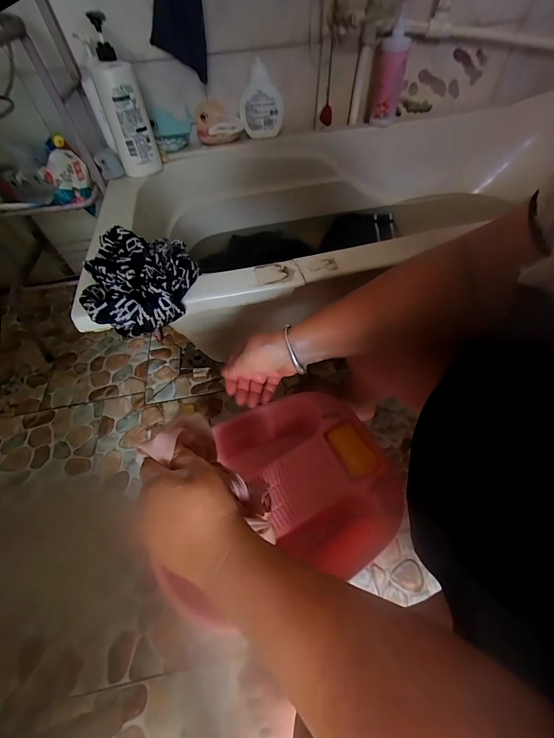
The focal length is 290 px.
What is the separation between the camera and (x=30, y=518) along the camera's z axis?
690mm

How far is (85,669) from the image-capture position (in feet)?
1.760

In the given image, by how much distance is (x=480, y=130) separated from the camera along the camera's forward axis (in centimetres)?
99.6

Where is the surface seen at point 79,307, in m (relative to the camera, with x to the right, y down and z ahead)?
(-0.316, -0.098, 0.470)

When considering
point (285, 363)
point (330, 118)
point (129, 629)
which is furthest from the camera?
point (330, 118)

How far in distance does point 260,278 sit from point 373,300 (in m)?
0.243

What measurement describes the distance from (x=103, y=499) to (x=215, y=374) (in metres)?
0.420

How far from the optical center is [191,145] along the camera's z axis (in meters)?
0.910

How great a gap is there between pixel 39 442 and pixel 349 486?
0.816 m

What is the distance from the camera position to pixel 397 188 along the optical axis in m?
1.070

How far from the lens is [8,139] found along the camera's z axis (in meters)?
0.785

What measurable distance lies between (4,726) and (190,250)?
45.42 inches

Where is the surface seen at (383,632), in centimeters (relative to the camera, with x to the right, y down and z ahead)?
(6.2, 15.2, 17.3)

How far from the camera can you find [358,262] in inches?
20.87

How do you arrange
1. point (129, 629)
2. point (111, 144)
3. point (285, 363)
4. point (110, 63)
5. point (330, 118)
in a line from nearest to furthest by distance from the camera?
point (285, 363)
point (129, 629)
point (110, 63)
point (111, 144)
point (330, 118)

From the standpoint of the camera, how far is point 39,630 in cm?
58.1

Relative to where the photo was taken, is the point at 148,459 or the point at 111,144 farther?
the point at 111,144

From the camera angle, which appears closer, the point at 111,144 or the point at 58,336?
the point at 111,144

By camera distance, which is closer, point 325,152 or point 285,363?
point 285,363

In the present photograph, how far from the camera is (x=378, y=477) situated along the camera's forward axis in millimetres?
578

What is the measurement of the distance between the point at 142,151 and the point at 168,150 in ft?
0.387

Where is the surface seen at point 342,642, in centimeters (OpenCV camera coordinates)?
(3.7, 15.3, 16.7)

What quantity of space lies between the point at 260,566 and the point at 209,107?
44.80 inches
